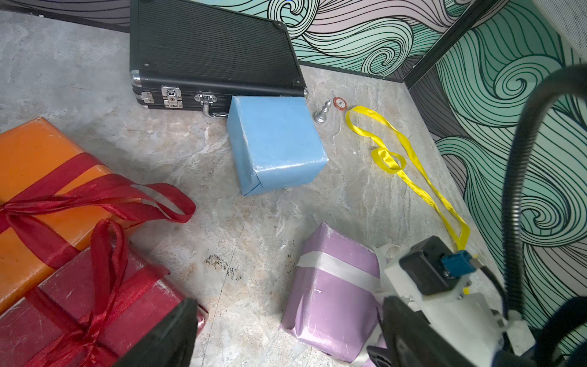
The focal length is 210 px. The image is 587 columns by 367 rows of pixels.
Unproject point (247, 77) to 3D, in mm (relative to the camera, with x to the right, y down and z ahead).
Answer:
(-75, -185, 368)

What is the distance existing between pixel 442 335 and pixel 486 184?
1.956 ft

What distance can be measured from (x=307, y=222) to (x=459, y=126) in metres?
0.585

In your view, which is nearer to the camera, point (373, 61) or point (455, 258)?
point (455, 258)

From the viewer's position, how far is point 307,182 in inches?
15.16

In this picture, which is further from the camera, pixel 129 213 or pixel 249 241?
pixel 249 241

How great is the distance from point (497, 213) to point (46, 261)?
33.51 inches

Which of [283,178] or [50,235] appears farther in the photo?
[283,178]

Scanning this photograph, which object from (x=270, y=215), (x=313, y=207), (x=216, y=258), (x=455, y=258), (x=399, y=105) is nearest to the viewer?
(x=455, y=258)

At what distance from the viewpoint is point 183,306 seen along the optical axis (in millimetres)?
85

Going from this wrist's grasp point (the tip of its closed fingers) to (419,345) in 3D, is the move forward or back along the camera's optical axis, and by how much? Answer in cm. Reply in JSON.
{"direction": "back", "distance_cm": 2.7}

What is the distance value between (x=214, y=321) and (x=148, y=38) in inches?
16.29

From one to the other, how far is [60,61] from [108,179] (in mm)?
278

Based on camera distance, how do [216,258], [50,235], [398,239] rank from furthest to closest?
[398,239], [216,258], [50,235]

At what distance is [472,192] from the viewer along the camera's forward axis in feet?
1.949

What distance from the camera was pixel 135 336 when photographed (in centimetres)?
18.3

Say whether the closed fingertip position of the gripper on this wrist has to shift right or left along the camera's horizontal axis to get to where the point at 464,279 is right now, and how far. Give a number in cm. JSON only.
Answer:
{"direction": "right", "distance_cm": 13.9}

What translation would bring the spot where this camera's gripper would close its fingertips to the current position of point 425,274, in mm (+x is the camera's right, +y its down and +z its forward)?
(107, 14, 67)

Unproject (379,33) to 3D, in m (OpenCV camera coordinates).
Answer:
(0.250, -0.400, 0.568)

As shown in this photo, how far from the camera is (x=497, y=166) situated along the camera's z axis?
54.6cm

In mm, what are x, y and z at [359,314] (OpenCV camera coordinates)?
(87, 147, 255)

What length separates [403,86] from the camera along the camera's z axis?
2.251 ft

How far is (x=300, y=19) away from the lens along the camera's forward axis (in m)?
0.490

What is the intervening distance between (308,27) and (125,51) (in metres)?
0.397

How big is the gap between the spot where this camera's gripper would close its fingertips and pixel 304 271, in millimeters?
198

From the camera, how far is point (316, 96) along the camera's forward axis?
51.7 cm

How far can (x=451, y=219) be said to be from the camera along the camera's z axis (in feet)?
1.685
